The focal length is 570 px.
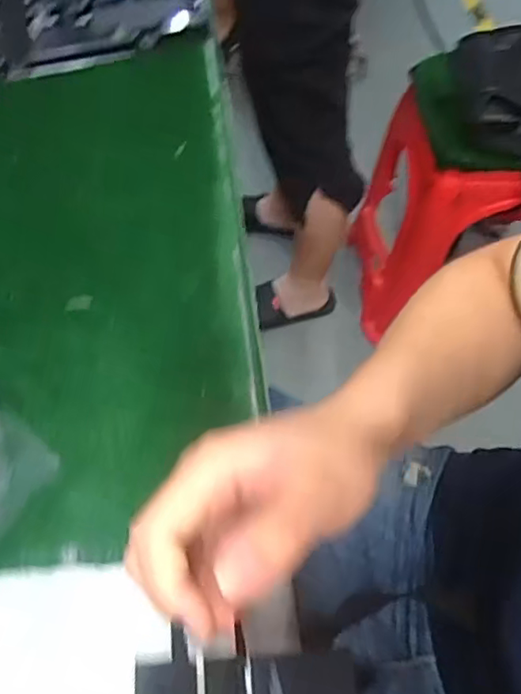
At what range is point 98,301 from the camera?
35.4 centimetres

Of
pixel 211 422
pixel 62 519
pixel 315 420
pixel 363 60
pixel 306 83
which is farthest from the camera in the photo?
pixel 363 60

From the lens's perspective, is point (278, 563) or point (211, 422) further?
point (211, 422)

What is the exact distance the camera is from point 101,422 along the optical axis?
30.6 cm

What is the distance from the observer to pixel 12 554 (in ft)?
0.884

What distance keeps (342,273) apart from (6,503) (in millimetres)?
1024

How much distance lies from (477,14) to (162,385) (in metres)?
1.905

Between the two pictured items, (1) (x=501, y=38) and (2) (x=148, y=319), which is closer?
(2) (x=148, y=319)

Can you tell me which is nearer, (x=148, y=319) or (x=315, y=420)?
(x=315, y=420)

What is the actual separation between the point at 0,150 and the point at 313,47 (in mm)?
483

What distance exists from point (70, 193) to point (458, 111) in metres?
0.684

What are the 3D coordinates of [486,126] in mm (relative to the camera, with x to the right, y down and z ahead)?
(330, -321, 882)

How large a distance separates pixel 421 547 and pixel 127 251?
335mm

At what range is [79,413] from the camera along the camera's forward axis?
1.010 feet

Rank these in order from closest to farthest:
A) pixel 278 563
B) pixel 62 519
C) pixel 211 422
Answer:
pixel 278 563 < pixel 62 519 < pixel 211 422

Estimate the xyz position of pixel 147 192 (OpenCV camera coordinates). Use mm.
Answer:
(-81, -108, 405)

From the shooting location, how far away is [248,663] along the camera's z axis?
6.87 inches

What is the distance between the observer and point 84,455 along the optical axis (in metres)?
0.296

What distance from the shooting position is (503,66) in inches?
35.74

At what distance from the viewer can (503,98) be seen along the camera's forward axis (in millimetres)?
878

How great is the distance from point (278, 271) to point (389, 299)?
0.328 meters

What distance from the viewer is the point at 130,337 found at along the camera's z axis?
0.338 metres

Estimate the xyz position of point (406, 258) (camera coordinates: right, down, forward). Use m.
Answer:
(0.260, -0.156, 1.056)
